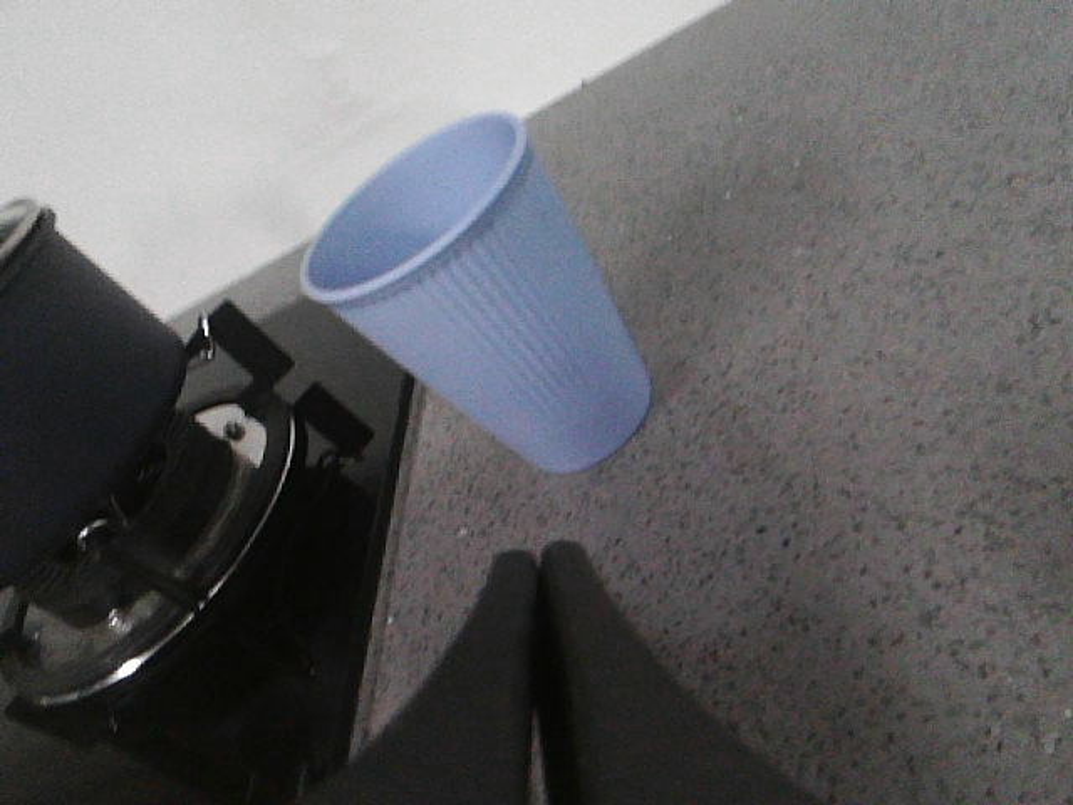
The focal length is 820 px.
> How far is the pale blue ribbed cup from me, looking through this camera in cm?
21.9
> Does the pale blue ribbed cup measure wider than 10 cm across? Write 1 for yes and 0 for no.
0
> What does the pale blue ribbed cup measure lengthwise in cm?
12.1
